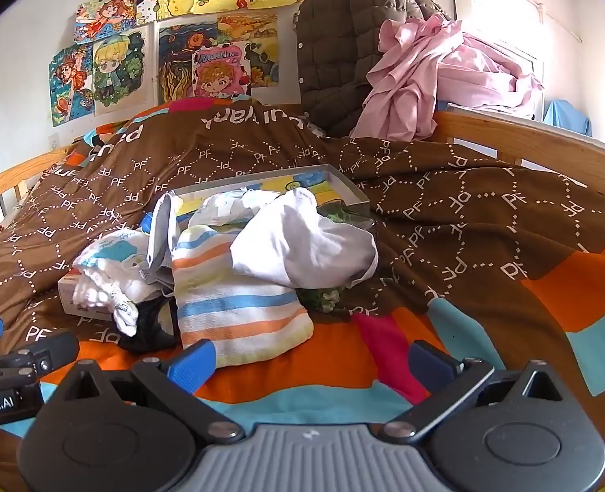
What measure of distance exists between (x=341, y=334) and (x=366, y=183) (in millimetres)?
365

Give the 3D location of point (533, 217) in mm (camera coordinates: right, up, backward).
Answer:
(251, 37, -257)

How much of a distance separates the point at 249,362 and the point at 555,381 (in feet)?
0.723

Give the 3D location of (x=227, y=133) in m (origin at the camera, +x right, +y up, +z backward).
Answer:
(-0.201, 0.301, -0.747)

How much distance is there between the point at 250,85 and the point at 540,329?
1306 mm

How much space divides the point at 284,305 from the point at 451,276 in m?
0.178

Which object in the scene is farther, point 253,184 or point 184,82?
point 184,82

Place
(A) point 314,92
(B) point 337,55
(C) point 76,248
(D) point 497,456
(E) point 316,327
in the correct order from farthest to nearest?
1. (A) point 314,92
2. (B) point 337,55
3. (C) point 76,248
4. (E) point 316,327
5. (D) point 497,456

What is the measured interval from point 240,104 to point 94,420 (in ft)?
2.989

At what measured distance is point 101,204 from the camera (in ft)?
1.834

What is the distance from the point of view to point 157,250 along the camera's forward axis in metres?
0.259

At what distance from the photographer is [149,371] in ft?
0.249

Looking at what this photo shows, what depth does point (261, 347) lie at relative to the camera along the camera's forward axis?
240mm

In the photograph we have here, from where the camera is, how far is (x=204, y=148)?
72.4 cm

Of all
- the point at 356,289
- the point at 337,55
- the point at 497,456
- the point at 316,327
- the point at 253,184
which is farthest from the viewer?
the point at 337,55

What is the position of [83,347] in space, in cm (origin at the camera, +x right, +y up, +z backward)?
(-21.9, -9.5, -22.8)

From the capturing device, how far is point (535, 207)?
262 millimetres

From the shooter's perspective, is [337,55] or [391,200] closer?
[391,200]

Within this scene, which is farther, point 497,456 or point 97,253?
point 97,253

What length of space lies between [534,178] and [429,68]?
0.405m

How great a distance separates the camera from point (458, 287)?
0.888 feet

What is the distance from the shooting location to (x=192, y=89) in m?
1.099

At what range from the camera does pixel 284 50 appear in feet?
3.676
